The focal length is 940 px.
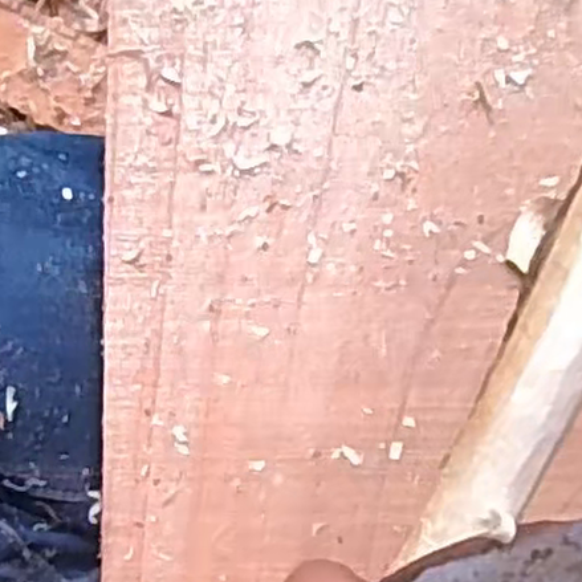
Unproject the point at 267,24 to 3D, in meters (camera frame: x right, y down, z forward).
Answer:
(-0.008, -0.083, 0.301)

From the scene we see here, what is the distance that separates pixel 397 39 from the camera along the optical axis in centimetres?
30.6

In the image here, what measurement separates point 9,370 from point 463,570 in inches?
6.35

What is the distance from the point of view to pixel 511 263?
29.8cm

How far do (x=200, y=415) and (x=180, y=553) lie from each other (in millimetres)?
40

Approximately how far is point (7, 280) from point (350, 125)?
0.381 feet

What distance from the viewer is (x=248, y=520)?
274 millimetres

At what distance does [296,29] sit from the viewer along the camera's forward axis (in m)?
0.302

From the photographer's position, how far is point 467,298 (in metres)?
0.295

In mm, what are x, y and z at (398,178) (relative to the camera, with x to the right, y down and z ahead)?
(32, -34, 298)

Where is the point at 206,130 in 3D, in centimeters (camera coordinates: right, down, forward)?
(-2.7, -4.9, 29.1)

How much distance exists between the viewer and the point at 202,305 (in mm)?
282

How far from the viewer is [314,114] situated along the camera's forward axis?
0.976 feet

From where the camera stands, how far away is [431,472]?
0.284 m

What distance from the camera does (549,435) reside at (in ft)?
0.495

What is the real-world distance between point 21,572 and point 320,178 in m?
0.152
